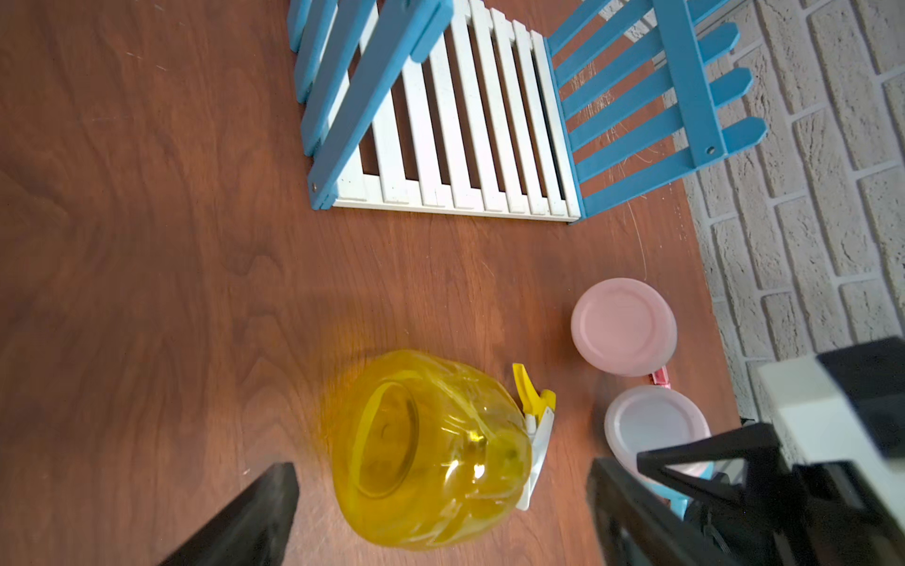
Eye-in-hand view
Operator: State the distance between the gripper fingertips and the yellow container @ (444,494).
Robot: 5.8 cm
